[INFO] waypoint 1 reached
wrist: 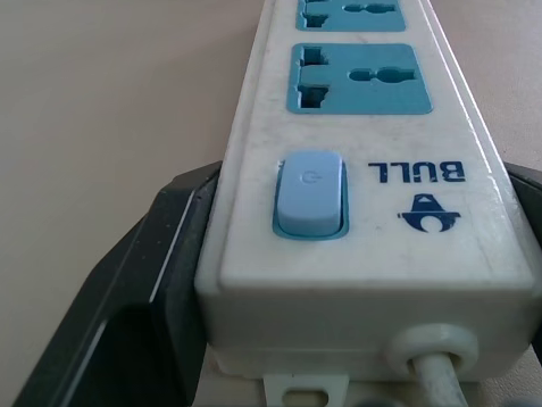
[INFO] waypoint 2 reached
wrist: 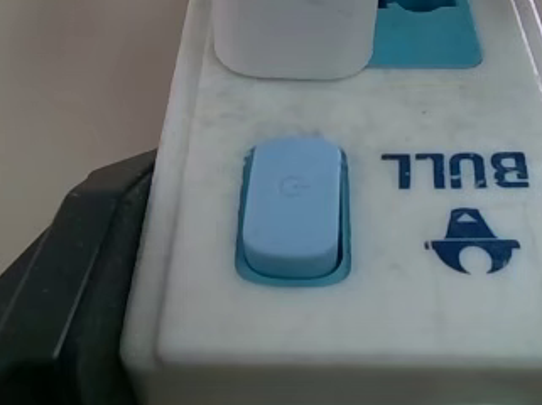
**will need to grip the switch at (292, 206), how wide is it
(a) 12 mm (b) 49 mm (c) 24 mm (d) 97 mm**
a

